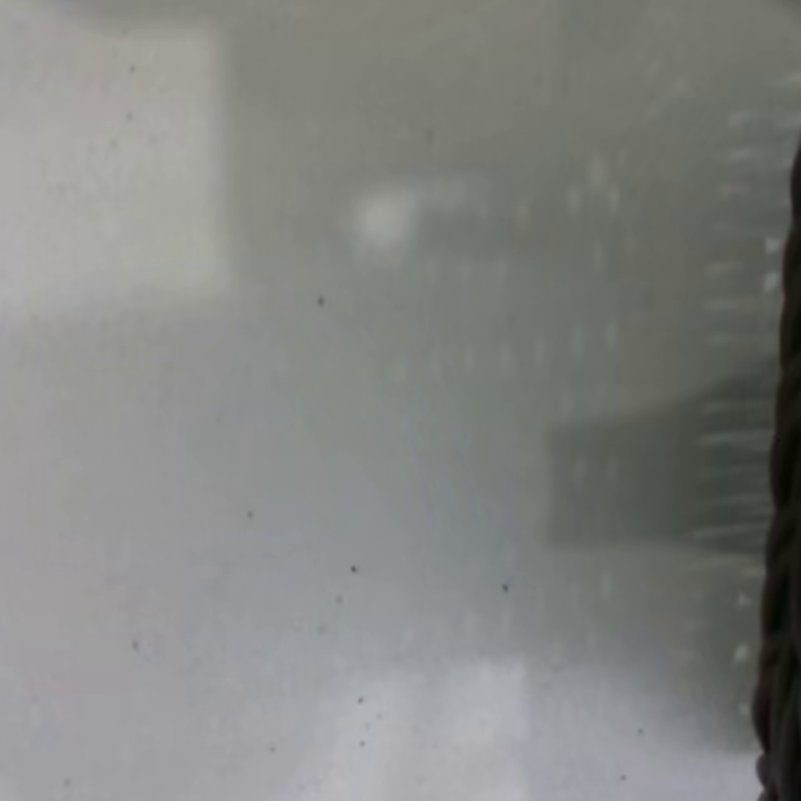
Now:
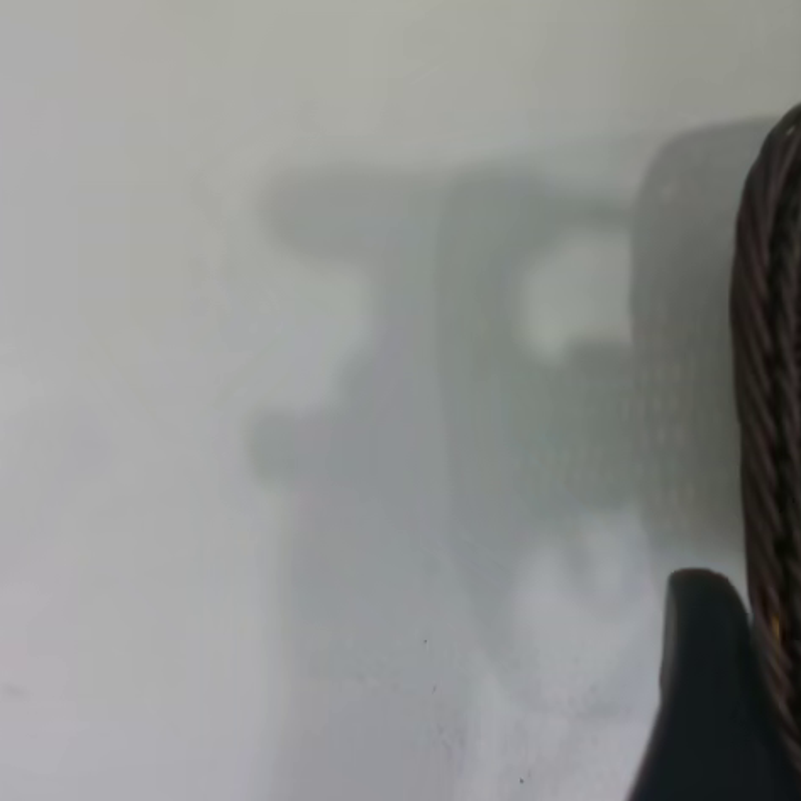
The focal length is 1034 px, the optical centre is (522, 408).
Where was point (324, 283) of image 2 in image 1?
out of view
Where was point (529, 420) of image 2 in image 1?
[294, 413]
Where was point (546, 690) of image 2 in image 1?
out of view
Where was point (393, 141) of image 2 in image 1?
out of view
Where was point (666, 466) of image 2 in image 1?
[584, 522]
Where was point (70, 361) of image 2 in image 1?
out of view
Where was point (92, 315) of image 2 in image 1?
out of view
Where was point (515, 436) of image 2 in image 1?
[259, 446]
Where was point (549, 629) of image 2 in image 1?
out of view
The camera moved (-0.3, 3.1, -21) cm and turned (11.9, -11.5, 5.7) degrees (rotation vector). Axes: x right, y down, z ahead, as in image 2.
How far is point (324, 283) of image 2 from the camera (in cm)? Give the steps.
Match in image 1: out of view, so can't triangulate
Depth ~ 35.7 cm
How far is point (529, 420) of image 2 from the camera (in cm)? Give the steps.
Match in image 1: (294, 413)
Lens distortion: small
Corrected for the turn = (294, 413) rotated by (-11.9, 11.5, -5.7) degrees = (515, 641)
Disparity in y = 641 - 420 = 221 px
Pixels from centre = 641 - 408 = 233 px
Depth = (focal length * move down - pixels from centre * move ahead) / disparity = (1034 * 3.1 - 233 * (-21)) / 221 = (3205.4 - (-4893)) / 221 = 8098.4 / 221 = 36.6 cm
